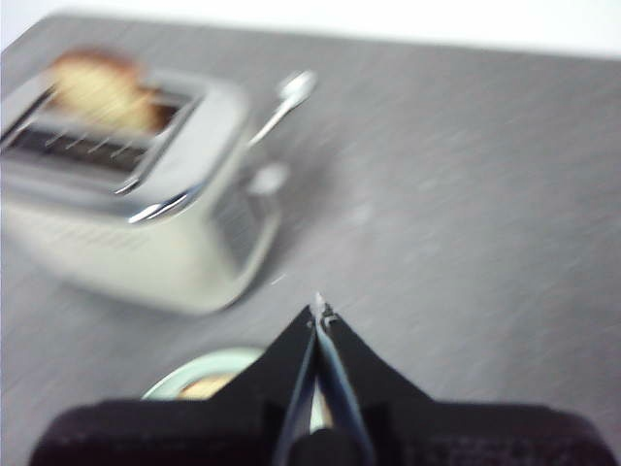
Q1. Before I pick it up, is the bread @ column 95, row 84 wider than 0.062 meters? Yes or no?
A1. yes

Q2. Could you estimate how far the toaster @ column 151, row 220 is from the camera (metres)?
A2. 0.329 meters

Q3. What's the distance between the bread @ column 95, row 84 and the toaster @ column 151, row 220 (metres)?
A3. 0.145 meters

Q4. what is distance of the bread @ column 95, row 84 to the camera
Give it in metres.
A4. 0.379 meters

